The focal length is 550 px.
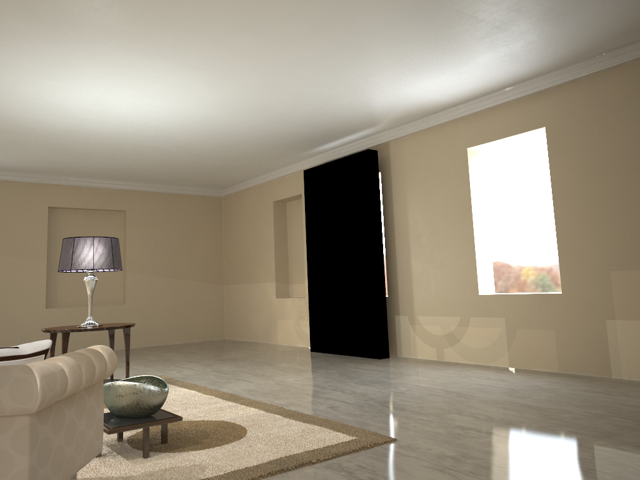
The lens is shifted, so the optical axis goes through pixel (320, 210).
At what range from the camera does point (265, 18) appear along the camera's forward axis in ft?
11.1

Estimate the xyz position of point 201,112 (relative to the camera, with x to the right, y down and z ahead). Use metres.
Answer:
(-1.09, -0.90, 5.09)

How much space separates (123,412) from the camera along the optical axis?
101 inches

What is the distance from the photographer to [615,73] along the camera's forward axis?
4059 millimetres

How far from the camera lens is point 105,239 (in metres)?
4.28

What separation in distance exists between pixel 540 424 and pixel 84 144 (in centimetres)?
518

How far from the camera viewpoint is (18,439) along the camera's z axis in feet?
4.90

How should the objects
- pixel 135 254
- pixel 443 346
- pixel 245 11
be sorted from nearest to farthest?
pixel 245 11 < pixel 443 346 < pixel 135 254

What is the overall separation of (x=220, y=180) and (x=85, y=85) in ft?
12.8

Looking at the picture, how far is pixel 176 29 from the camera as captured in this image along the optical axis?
347 centimetres

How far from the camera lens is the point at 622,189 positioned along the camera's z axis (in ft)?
13.1

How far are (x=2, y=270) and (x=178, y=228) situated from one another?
2398mm

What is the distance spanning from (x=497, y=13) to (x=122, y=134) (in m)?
3.86

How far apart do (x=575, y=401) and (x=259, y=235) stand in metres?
5.30

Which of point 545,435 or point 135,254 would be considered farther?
point 135,254

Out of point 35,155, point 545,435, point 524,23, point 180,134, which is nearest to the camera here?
point 545,435

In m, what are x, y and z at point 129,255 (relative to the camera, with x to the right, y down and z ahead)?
(-2.72, 0.65, 7.90)

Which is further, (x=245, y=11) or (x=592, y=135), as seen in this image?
(x=592, y=135)

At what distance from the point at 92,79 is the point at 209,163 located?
292 cm

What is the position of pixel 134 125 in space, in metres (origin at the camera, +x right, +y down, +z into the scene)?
(-1.81, -0.82, 5.40)

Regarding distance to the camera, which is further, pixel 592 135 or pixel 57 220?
pixel 57 220

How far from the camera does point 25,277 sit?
7063 millimetres

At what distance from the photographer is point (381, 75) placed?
172 inches
